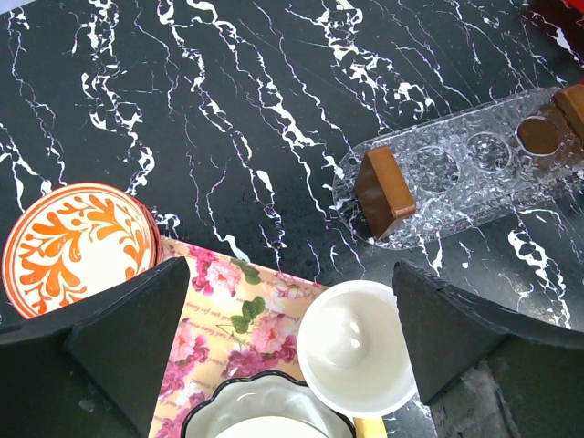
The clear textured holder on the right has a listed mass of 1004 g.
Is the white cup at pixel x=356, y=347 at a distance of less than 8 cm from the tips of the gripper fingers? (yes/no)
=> no
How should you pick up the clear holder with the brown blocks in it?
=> Keep it level and lift it gently so the brown blocks don't tip or slide out.
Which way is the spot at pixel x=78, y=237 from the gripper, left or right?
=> left
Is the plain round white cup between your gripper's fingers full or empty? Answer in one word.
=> Empty
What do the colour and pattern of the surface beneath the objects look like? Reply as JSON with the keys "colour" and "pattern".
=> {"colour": "black and white", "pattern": "marble veins"}
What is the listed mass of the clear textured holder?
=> 1004 g
